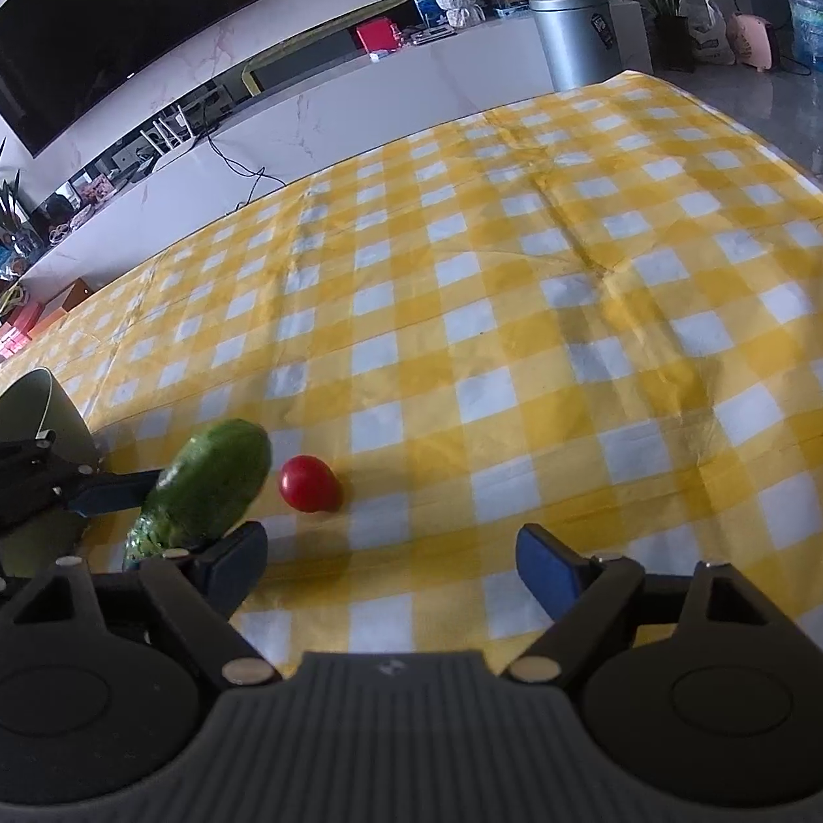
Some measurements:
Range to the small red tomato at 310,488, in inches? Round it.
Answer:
9 inches
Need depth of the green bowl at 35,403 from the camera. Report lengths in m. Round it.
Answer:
0.36 metres
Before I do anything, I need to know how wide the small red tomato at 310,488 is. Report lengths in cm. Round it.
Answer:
3 centimetres
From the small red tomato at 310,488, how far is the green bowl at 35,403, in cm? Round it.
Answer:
32 centimetres
